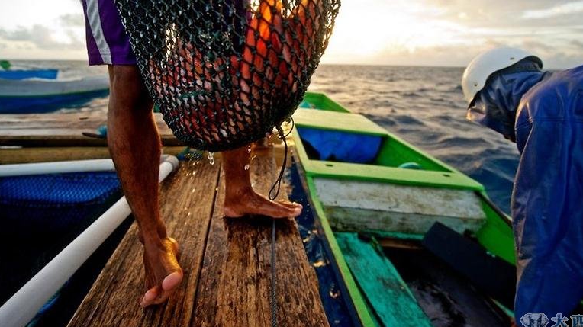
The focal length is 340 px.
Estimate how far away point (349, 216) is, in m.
1.287
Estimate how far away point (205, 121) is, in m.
0.613
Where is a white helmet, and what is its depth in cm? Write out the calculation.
Pixel: (489, 68)
Endpoints: (462, 85), (522, 49)
Apparent size = √((522 − 462)² + (85 − 49)²) = 70 px
Actual size ≈ 24.0 cm
Depth = focal length × actual size / apparent size = 340 × 24.0 / 70 = 116.6 cm
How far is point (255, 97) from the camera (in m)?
0.577
